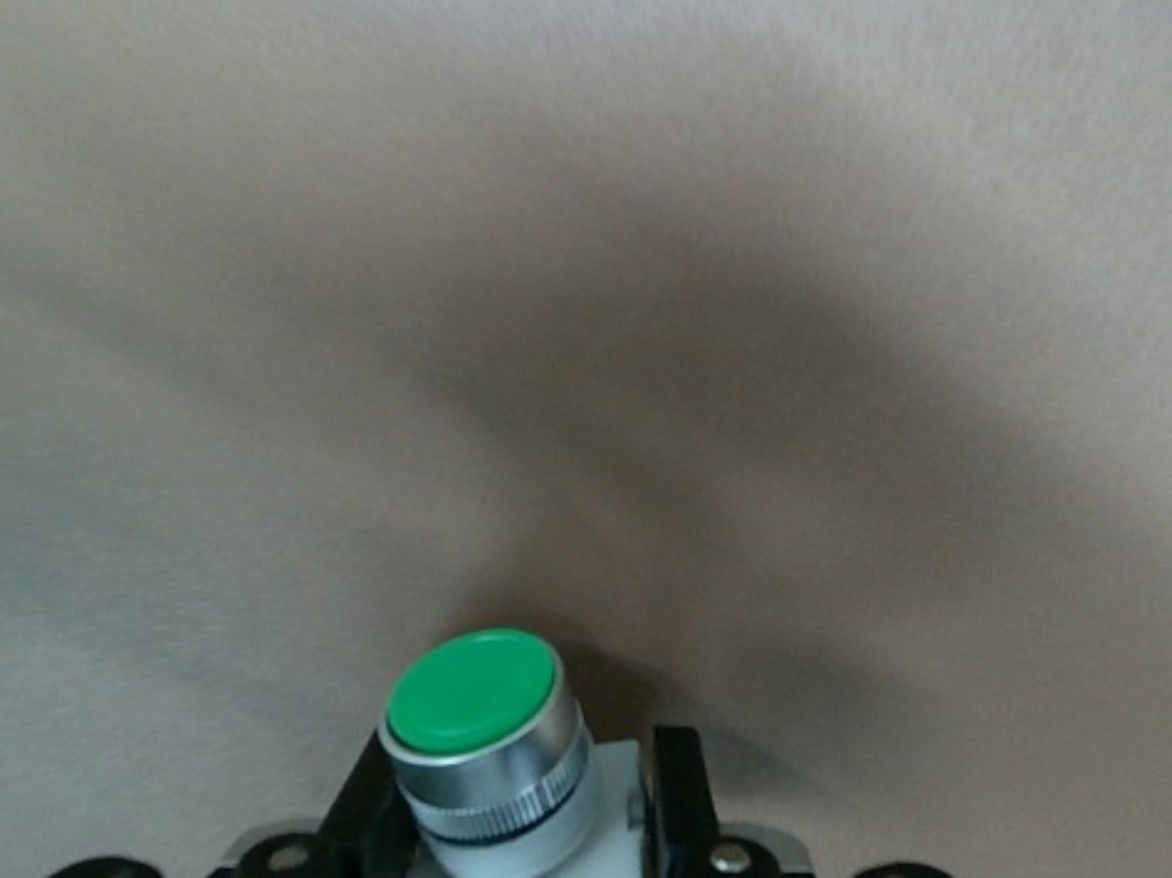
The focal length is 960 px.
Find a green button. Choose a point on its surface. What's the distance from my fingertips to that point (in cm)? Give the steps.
Where the fingertips would meet: at (533, 781), depth ≈ 16.4 cm
Green button: at (478, 686), depth ≈ 14.0 cm
Forward = object depth − fingertip depth = 14.0 − 16.4 = -2.4 cm
Right of the fingertips ≈ -0.7 cm
Down from the fingertips ≈ -2.3 cm
Total distance = √(forward² + right² + down²) = √((-2.4)² + (-0.7)² + (-2.3)²) = 3.4 cm
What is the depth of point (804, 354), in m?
0.14
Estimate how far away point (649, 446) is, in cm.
15.0
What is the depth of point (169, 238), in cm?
14.0
